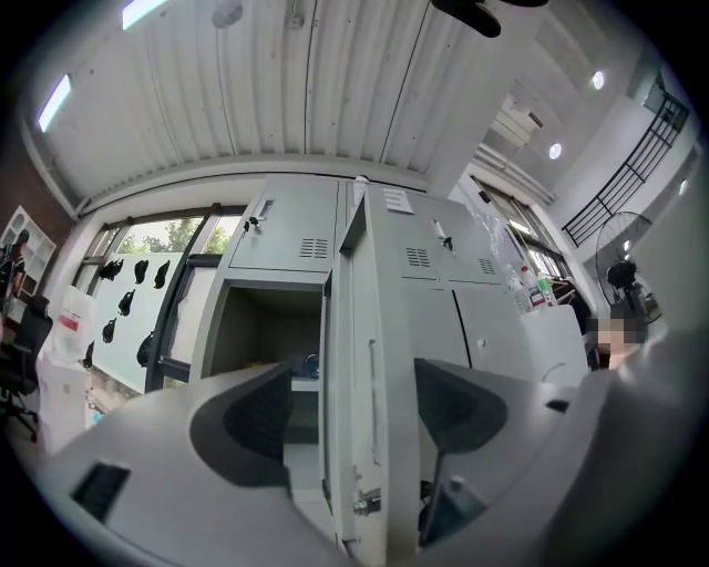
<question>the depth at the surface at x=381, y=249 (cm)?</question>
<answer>10.8 centimetres</answer>
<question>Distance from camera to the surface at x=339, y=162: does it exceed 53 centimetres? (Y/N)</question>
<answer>Y</answer>
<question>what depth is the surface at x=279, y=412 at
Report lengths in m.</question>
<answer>0.065 metres</answer>
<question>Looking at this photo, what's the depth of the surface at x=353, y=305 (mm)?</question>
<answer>158 millimetres</answer>
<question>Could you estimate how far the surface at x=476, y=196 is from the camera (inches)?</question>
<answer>70.0 inches</answer>
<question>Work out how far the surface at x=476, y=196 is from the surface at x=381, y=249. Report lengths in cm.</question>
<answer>254.7 centimetres</answer>
